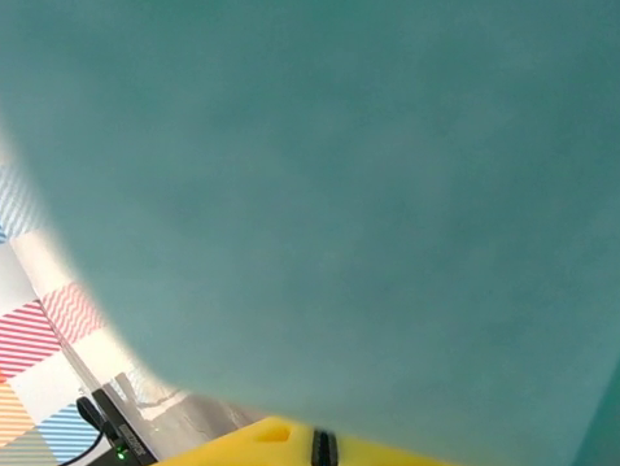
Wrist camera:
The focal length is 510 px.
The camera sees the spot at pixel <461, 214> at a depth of 2.5 inches.
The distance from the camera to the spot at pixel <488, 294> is 2.6 inches.
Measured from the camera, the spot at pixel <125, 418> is 17.7 inches away.
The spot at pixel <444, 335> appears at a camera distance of 2.8 inches.
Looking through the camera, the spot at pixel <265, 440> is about 3.0 inches away.
